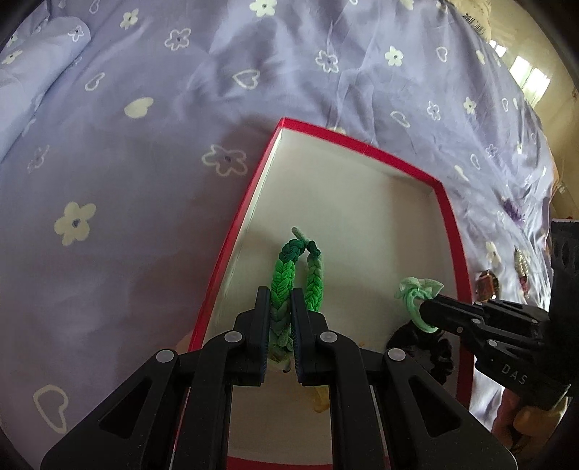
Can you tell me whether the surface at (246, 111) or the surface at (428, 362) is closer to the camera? the surface at (428, 362)
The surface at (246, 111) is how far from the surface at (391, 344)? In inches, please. roughly 11 inches
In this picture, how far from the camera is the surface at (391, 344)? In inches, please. roughly 5 inches
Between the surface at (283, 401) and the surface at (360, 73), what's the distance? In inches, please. roughly 17 inches
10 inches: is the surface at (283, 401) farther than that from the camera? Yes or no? no
